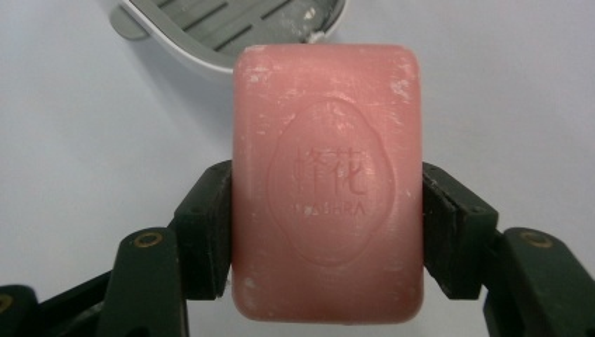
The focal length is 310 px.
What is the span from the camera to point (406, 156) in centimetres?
8.0

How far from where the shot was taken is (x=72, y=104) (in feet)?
0.579

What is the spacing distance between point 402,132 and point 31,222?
201 millimetres

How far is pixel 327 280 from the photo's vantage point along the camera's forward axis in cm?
8.0

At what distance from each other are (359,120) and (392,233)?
0.031 metres

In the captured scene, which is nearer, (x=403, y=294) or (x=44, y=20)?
(x=403, y=294)

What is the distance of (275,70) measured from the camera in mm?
81

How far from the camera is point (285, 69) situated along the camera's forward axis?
0.267 feet

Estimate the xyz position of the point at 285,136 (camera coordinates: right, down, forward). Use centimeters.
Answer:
(-0.3, -0.8, 8.0)

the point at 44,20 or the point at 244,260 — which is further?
the point at 44,20

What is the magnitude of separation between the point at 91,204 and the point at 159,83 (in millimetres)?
77

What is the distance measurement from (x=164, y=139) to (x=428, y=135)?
14.2cm

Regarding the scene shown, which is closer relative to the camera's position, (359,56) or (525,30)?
(359,56)

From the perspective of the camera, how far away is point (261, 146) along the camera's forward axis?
3.18 inches

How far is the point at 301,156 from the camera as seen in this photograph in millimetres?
80

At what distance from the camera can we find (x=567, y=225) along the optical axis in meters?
0.148

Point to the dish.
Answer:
(211, 32)

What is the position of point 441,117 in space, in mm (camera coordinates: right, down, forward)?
(75, -27, 159)
